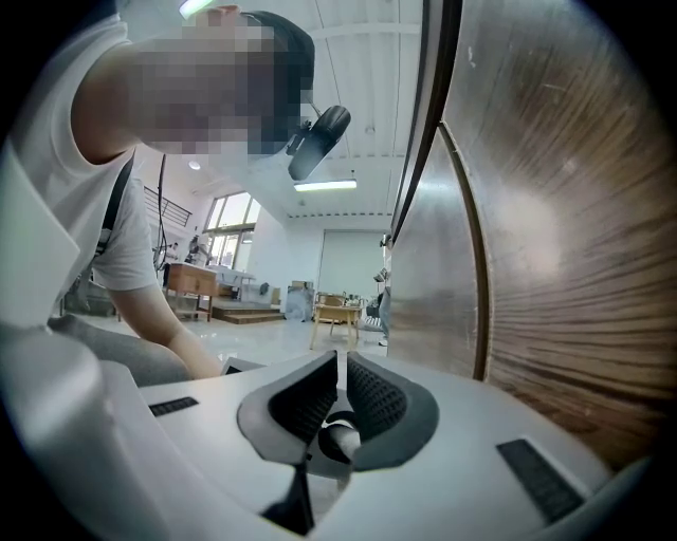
The camera is separated from the spot at pixel <397, 255> by 0.43 metres.
Seen from the camera, the spot at pixel <198, 258> lies at a depth of 3.17 metres.
The direct distance between the spot at pixel <348, 225> and the spot at pixel <397, 255> works out to 4.65 metres.
The range from the camera to the spot at pixel <249, 318> is 2.74 metres.
The spot at pixel <215, 234> sits 6.15 metres from the camera.
From the look of it, the spot at pixel <243, 337> is 1.89 metres from the camera.
The actual distance between the spot at pixel <249, 318> and the spot at pixel <215, 234> is close to 5.86 metres.
